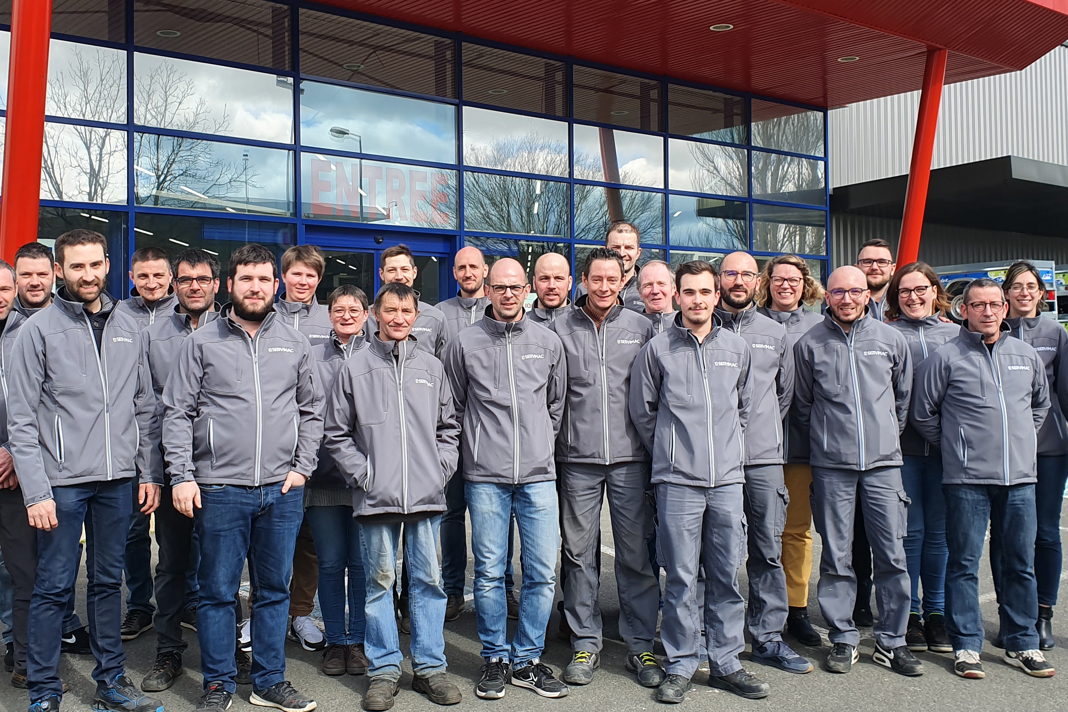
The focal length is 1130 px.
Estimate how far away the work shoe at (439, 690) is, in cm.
459.2
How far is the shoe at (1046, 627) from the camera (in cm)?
507.0
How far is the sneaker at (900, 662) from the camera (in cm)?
482.1
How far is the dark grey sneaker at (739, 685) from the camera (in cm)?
459.5
